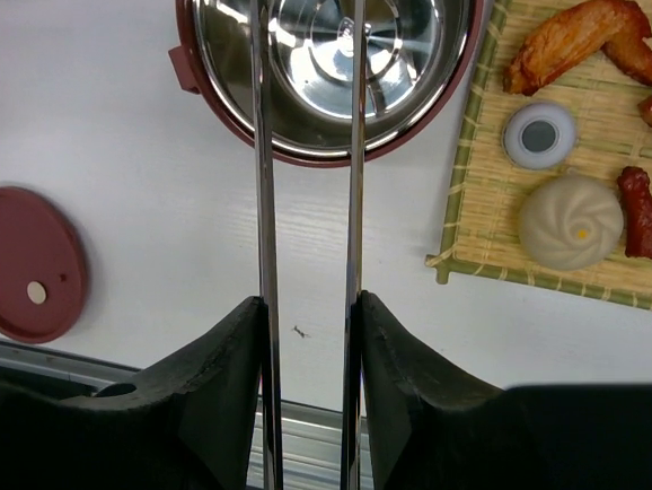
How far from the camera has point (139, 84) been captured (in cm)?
33.1

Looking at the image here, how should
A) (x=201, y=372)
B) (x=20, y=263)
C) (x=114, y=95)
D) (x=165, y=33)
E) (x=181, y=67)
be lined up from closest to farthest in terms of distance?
(x=201, y=372) → (x=181, y=67) → (x=165, y=33) → (x=114, y=95) → (x=20, y=263)

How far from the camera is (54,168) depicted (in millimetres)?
371

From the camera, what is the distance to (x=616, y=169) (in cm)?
27.4

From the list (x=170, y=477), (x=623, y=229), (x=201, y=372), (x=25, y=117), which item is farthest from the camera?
(x=25, y=117)

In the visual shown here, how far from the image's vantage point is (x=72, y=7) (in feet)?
1.06

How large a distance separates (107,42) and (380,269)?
262 millimetres

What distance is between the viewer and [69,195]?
377mm

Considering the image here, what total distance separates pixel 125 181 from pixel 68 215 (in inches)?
2.75

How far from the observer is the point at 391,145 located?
222 millimetres

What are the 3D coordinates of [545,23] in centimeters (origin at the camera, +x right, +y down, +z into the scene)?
(11.9, -12.0, 23.9)

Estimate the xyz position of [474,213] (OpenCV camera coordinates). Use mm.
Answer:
(99, -21, 295)

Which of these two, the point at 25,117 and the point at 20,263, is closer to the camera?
the point at 25,117

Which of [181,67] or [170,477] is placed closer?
[170,477]

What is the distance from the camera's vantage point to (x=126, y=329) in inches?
16.10

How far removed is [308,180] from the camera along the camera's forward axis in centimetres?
32.6

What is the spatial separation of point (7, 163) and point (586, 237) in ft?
1.47

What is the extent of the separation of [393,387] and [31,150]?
1.332 ft

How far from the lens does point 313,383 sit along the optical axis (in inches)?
15.05

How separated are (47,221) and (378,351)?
382 mm

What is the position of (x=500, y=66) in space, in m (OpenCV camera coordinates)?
(0.105, -0.108, 0.267)

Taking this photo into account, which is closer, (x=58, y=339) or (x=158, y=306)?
(x=158, y=306)

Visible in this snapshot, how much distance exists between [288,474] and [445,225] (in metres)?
0.29
